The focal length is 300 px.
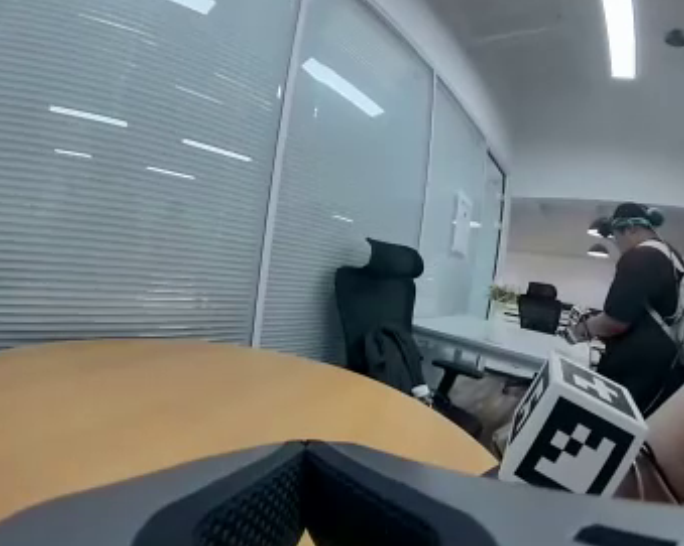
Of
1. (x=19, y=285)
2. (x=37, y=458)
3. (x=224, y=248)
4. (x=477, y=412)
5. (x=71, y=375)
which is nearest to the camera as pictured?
(x=37, y=458)

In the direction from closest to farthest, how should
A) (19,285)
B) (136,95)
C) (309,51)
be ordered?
(19,285) → (136,95) → (309,51)

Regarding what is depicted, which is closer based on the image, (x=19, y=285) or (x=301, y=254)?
(x=19, y=285)

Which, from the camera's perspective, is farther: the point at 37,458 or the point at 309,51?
the point at 309,51

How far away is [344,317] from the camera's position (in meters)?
1.196

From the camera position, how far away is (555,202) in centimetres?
309.8

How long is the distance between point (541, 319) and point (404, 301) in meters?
2.288

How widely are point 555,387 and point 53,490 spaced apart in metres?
0.451

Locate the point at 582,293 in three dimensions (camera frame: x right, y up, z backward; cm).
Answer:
(390.1, -26.5, -435.6)

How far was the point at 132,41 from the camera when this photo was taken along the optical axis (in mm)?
615

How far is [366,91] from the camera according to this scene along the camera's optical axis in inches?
52.28

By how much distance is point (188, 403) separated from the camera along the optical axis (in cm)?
46.4

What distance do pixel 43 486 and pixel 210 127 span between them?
94.0 centimetres

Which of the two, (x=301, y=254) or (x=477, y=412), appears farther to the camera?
(x=477, y=412)

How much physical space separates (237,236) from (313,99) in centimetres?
62.8

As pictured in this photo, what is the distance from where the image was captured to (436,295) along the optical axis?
2.108m

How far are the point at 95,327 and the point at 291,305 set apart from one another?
2.223 feet

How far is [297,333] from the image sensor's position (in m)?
1.187

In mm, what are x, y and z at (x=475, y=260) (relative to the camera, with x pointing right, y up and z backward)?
(1190, 117, -2656)

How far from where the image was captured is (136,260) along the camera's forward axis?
0.721 m

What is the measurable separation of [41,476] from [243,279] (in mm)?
807

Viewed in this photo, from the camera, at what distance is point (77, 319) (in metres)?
0.612

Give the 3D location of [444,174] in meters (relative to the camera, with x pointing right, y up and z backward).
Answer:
(0.695, 0.665, -1.993)
